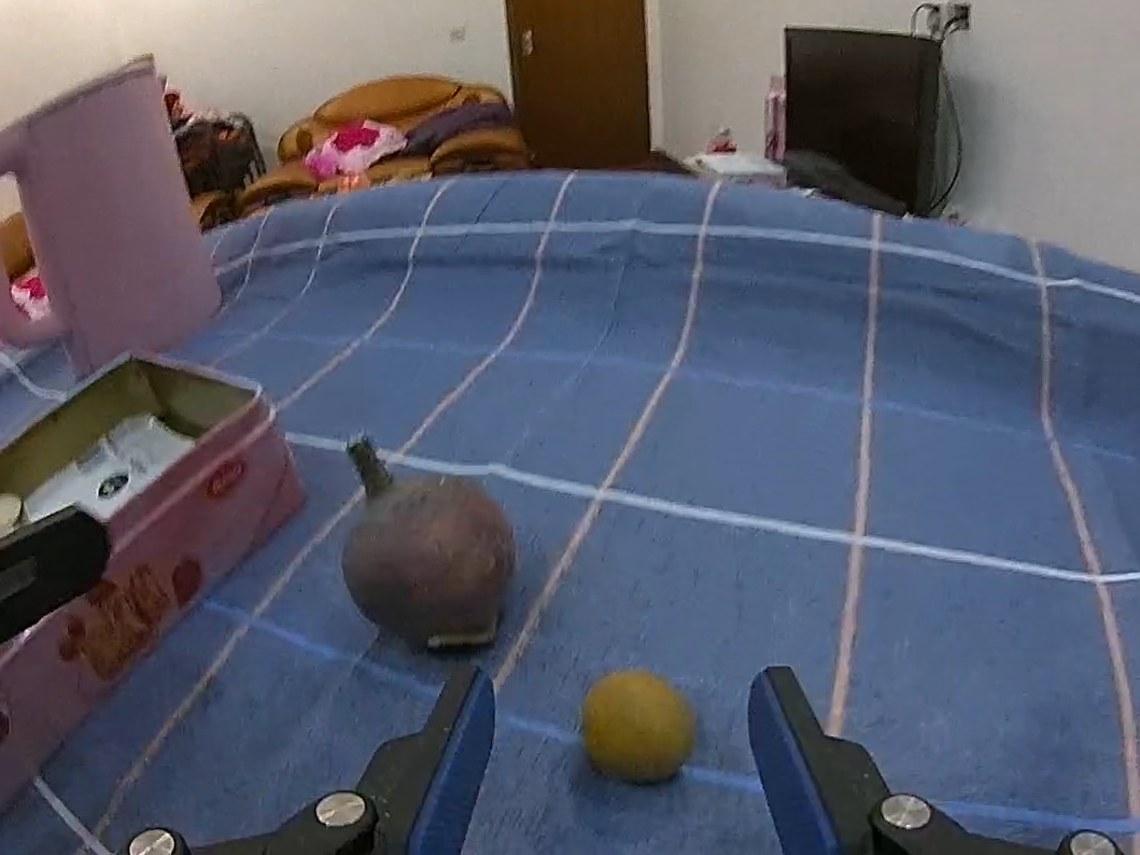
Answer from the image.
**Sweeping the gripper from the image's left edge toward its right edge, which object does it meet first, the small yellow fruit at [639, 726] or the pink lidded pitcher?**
the pink lidded pitcher

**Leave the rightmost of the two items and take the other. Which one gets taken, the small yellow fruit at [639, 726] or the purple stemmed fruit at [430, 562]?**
the purple stemmed fruit

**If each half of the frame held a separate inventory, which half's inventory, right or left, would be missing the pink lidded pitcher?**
right

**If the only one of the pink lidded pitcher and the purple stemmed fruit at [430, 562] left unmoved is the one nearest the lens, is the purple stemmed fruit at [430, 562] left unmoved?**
yes

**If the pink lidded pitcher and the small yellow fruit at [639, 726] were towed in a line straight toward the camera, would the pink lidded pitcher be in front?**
no

